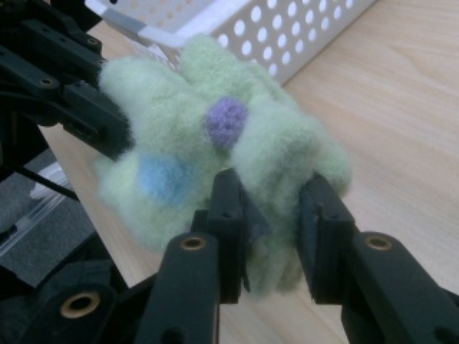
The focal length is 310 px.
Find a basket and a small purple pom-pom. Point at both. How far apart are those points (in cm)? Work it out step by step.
Basket: at (274, 32), depth ≈ 21.7 cm
Small purple pom-pom: at (228, 112), depth ≈ 9.7 cm
Gap across the image ≈ 8.5 cm
Depth gap = 21.7 - 9.7 = 12.0 cm
Straight-line distance = sqrt(gap across the image^2 + depth gap^2) = sqrt(8.5^2 + 12.0^2) = 14.7 cm
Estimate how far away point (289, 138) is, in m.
0.09
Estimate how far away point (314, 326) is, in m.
0.16
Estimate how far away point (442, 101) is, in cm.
19.7
